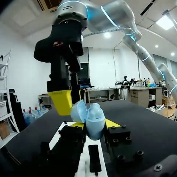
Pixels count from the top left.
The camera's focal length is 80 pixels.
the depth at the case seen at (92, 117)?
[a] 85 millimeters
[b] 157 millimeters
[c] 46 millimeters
[a]

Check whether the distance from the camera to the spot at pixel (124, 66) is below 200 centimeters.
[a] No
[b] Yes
[a]

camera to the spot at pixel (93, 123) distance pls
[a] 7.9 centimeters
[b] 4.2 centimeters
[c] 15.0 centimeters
[a]

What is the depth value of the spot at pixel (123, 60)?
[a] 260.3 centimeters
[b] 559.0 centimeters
[a]

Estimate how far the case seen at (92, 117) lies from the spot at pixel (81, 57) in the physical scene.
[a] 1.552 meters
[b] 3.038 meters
[b]

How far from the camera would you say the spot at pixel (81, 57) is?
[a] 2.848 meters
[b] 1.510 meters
[a]

